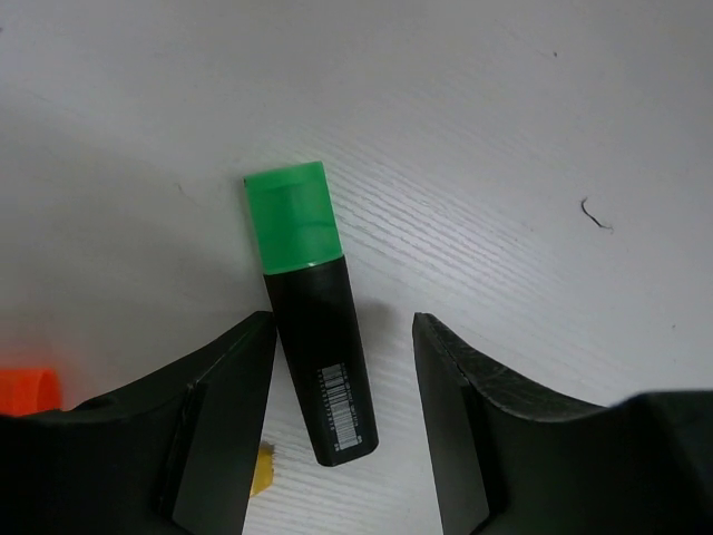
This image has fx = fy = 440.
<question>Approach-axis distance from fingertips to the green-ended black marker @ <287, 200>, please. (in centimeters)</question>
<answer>about 2.0 centimeters</answer>
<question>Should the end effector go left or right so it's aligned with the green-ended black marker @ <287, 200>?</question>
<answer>left</answer>
